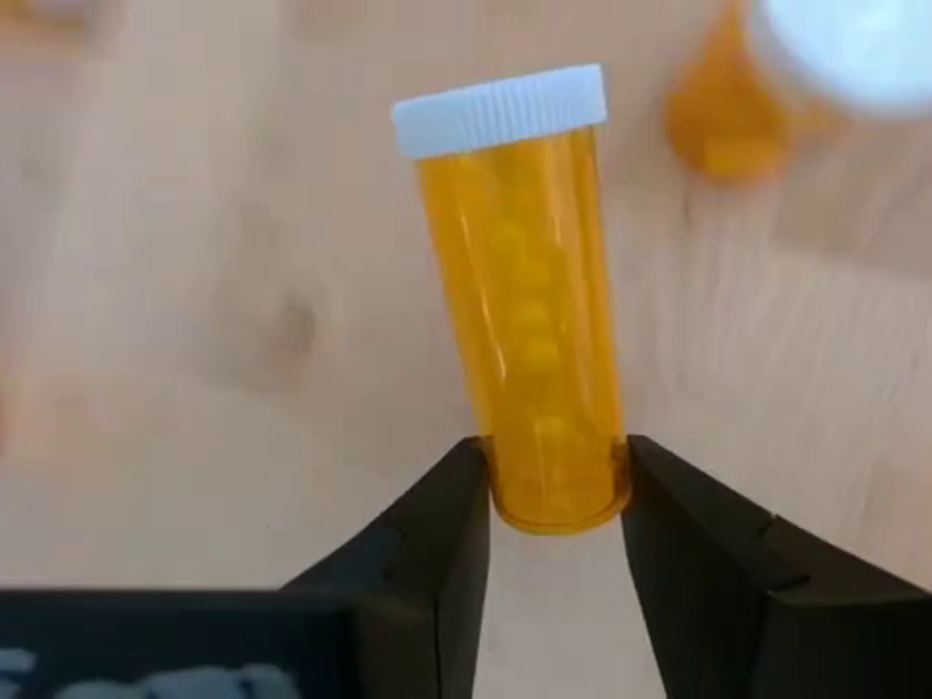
[request] I'd like the real length of the white cap @ (x=498, y=113), please. (in millimetres)
[reply] 25
